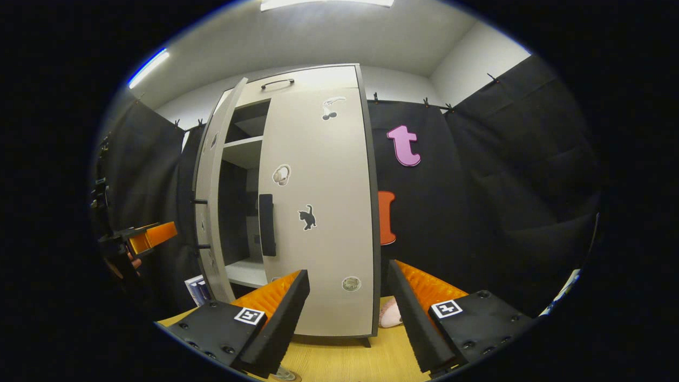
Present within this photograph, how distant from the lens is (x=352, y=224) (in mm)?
360

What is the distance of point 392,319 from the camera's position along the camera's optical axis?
499 mm

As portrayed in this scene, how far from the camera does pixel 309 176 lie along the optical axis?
1.228 feet

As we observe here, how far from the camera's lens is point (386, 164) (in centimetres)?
94.1

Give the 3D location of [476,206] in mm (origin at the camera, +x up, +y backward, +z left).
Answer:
(-94, -756, -784)

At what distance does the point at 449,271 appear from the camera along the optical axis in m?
0.785

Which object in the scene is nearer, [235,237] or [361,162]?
[361,162]

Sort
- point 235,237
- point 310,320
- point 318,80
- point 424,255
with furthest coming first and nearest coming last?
point 424,255 > point 235,237 > point 318,80 > point 310,320

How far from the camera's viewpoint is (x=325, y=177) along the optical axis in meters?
0.374

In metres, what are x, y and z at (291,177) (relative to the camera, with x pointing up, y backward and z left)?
(0.035, -0.375, 0.107)

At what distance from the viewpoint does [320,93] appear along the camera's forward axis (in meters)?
0.413

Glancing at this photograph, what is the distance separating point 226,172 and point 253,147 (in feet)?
0.628

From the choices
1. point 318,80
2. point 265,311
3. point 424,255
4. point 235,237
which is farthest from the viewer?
point 424,255

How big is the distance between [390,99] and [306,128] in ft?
3.280

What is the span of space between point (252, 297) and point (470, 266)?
3.719ft

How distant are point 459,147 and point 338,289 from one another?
1085 millimetres

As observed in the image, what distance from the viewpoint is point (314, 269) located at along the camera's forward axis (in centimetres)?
34.7

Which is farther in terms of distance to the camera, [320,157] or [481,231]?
[481,231]

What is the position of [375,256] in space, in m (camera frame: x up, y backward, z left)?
(-0.164, -0.350, -0.080)

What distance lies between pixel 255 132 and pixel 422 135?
94.8cm

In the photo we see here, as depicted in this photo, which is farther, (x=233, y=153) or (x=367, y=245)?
(x=233, y=153)

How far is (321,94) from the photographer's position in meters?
0.412

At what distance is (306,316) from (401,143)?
103.2 cm
